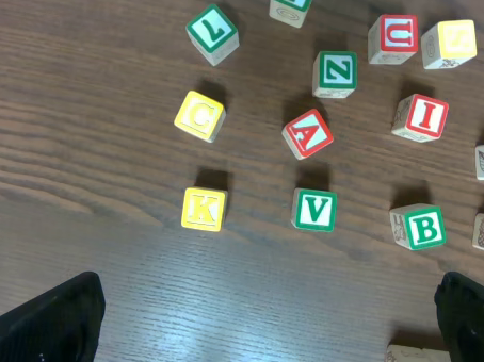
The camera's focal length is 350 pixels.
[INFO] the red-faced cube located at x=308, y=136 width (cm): 3.2
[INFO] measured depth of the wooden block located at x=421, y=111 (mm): 272
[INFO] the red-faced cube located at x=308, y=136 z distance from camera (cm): 26.7
